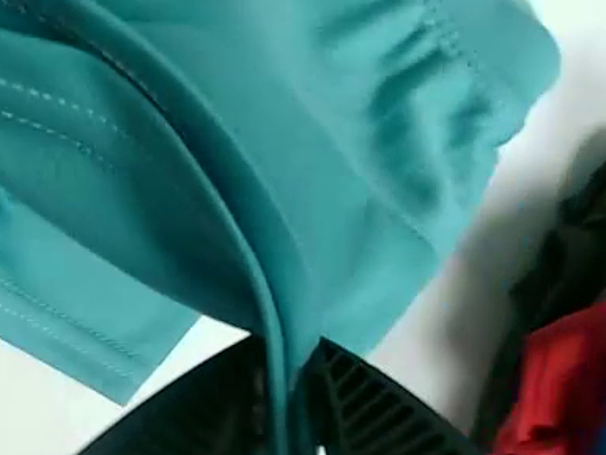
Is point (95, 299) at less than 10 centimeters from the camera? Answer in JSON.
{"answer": false}

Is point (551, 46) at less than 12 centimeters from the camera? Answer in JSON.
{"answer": false}

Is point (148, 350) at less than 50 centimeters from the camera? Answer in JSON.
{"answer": true}

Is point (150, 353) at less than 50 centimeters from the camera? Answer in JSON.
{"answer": true}

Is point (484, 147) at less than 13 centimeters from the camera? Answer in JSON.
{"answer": false}

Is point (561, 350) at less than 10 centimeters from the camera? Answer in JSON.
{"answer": false}

